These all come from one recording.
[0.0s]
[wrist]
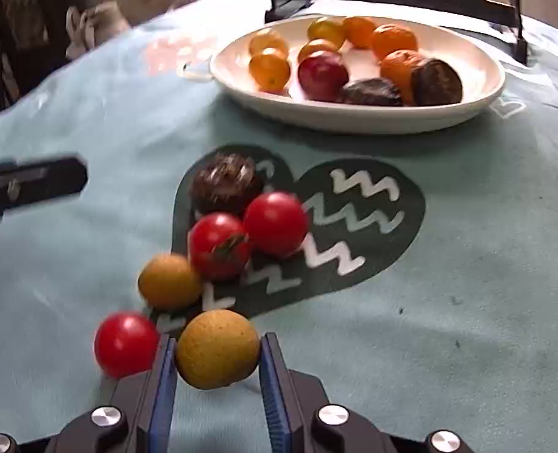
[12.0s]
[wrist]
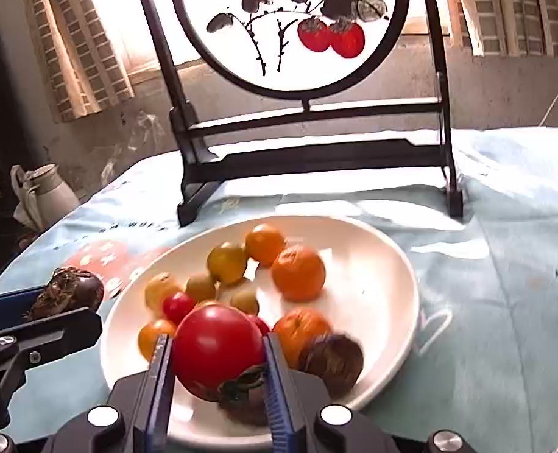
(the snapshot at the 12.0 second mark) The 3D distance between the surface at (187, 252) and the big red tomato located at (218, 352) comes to 28.5 cm.
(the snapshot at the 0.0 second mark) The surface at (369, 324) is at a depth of 15.2 cm.
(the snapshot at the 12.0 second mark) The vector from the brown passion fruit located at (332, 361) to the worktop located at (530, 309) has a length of 17.3 cm.
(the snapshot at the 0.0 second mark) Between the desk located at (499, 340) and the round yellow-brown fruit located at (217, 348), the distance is 11.7 cm.
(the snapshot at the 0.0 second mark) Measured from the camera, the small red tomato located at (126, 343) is 13.0 cm away.
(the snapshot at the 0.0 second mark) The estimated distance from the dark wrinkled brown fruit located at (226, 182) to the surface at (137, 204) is 6.5 cm.
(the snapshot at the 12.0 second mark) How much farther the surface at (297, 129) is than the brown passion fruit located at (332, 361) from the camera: 90.6 cm.
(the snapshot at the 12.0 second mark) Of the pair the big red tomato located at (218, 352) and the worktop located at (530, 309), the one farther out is the worktop.
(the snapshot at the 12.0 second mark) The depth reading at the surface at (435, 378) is 22.4 cm.
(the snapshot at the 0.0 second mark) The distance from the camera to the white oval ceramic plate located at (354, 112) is 20.7 cm.
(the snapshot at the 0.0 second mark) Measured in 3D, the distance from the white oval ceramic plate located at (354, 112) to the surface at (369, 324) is 11.9 cm.
